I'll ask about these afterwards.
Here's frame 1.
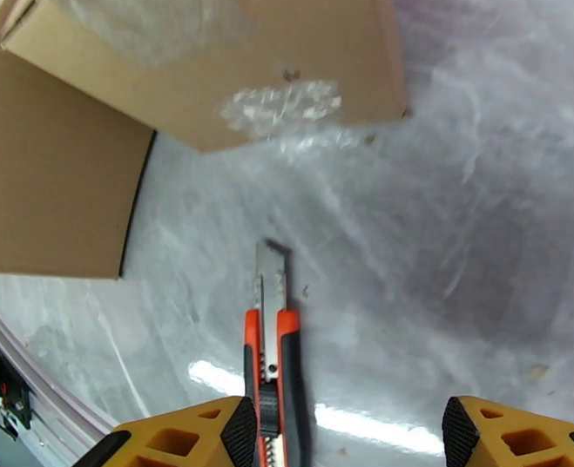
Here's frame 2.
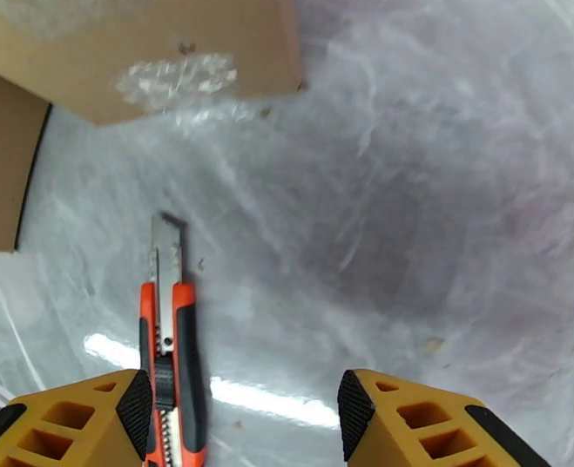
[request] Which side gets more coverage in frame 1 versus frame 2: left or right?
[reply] left
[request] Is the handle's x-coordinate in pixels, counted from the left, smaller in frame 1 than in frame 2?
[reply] no
